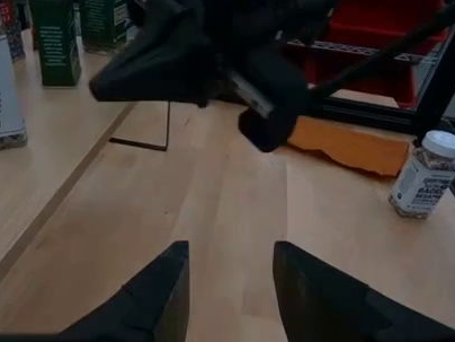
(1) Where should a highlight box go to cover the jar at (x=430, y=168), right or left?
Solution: right
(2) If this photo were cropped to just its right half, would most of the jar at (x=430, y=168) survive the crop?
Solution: yes
